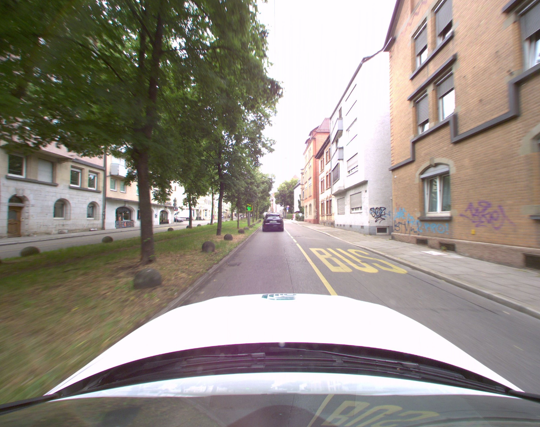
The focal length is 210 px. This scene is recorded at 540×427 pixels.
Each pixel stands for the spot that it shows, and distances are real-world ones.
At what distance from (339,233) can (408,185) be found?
6.94 m

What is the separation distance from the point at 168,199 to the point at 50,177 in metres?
17.9

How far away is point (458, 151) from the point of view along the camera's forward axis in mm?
7335

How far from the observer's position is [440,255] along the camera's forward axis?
7227 mm

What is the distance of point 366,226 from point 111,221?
26.6 meters

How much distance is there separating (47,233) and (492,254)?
1074 inches

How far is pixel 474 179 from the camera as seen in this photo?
22.2 feet

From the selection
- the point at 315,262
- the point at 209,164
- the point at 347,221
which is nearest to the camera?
the point at 315,262

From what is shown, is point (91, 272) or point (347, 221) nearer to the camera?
point (91, 272)

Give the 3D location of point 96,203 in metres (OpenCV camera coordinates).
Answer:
(-17.88, -1.06, 22.64)

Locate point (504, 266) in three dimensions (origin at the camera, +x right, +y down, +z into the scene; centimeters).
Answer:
(650, 144, 570)

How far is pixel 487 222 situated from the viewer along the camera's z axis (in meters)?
6.33

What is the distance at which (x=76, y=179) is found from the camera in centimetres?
2351

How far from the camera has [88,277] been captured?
473cm

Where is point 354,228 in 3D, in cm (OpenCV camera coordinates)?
(704, 125, 1748)

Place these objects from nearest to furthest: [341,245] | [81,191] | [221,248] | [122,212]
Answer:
1. [221,248]
2. [341,245]
3. [81,191]
4. [122,212]

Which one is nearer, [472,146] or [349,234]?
[472,146]

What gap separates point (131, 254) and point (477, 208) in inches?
458

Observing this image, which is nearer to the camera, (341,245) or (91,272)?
(91,272)

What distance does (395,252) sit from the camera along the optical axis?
8.07 meters

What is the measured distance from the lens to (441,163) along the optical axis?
26.9 ft

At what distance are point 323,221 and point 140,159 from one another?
2558 cm

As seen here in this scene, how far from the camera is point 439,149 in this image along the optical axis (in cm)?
825
